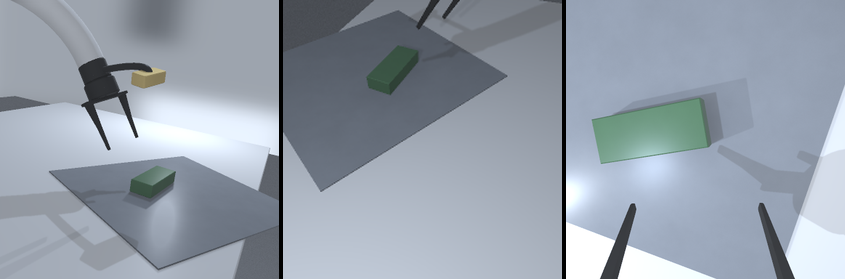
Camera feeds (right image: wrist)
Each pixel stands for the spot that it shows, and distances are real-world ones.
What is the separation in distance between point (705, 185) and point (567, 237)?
0.712ft

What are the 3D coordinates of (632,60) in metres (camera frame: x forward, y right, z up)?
(0.242, -0.088, 0.095)

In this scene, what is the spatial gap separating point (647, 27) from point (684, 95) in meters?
0.09

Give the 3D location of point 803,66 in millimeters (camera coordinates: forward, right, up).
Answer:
(218, 103, 77)

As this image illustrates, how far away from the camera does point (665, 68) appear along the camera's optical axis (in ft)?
0.78

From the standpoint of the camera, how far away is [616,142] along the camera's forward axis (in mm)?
223

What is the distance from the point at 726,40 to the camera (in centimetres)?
22.6

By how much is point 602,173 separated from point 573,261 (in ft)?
0.47

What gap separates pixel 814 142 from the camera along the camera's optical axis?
223 mm

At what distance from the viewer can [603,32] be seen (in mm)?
244

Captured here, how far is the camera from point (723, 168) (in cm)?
24.0

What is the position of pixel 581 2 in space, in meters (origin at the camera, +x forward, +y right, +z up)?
(0.244, -0.151, 0.168)

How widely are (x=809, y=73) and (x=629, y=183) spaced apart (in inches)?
9.66

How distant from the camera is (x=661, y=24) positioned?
0.767 ft

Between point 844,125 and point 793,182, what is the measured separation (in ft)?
0.27

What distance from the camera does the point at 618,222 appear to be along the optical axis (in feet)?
0.87

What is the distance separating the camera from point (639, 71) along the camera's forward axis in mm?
243
